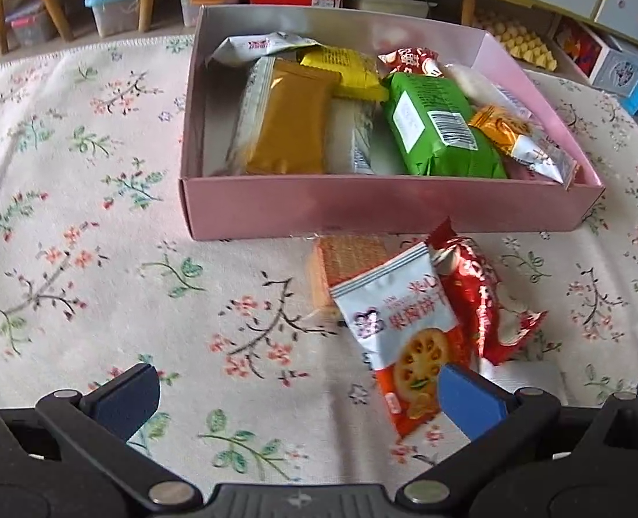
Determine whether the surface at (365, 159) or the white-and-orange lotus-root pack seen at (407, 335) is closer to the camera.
white-and-orange lotus-root pack seen at (407, 335)
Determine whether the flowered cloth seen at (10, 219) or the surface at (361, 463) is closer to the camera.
surface at (361, 463)
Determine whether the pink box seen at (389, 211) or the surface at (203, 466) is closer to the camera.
surface at (203, 466)
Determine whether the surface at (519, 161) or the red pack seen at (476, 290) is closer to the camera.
red pack seen at (476, 290)
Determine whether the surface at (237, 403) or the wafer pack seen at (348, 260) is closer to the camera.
surface at (237, 403)
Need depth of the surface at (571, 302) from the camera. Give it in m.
0.224
